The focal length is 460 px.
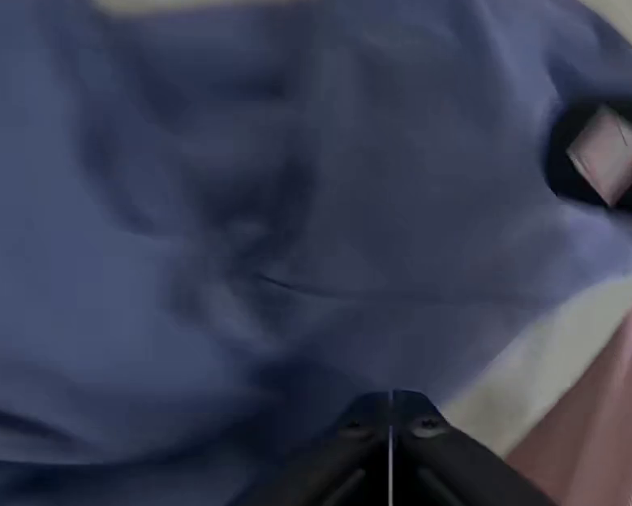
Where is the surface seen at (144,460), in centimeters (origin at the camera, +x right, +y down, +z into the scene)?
(-4.8, 5.7, 11.6)

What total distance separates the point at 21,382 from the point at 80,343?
20 mm

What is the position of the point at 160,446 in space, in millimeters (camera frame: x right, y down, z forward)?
(-43, 52, 116)

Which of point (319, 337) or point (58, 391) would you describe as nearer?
point (58, 391)

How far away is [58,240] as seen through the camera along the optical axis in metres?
0.110

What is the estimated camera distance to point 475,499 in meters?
0.066

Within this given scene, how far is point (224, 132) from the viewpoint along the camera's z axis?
5.21 inches

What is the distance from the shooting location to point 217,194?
0.431 ft

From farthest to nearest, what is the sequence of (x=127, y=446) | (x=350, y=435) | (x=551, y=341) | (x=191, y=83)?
(x=551, y=341), (x=191, y=83), (x=127, y=446), (x=350, y=435)

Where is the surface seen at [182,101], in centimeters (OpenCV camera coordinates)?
(-4.2, -4.5, 13.3)

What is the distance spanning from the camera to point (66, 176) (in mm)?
114

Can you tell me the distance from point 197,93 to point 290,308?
0.071 m

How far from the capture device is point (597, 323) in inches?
7.27

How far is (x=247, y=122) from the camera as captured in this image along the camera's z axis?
0.135 m

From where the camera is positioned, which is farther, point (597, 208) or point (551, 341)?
point (551, 341)

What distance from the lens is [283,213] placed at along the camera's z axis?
0.440 feet

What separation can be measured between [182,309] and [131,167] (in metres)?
0.042

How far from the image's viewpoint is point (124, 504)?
0.110 m

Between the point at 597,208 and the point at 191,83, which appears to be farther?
the point at 191,83

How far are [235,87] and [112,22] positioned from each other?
4.9 cm

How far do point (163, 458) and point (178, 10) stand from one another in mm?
141

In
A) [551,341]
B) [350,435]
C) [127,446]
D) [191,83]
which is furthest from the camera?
[551,341]

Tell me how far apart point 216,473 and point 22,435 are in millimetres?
54
